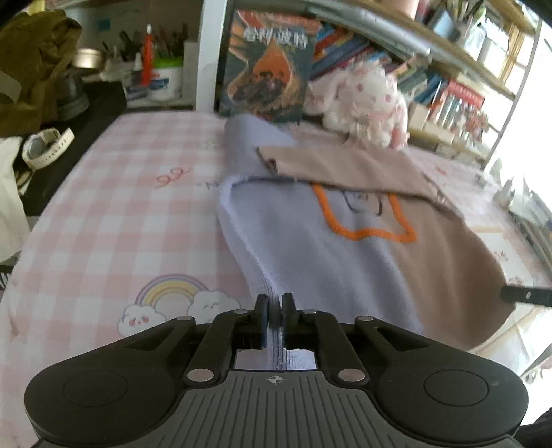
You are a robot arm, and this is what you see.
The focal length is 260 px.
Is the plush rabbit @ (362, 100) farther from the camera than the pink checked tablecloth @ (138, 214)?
yes
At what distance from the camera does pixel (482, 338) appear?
19.9 cm.
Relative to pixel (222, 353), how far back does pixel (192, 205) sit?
That's about 21.0 cm.
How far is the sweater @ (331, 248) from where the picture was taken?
Roughly 26.0 cm.
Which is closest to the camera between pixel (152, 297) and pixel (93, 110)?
Pixel (152, 297), I think.
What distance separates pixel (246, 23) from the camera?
Roughly 36.1 cm from the viewpoint.
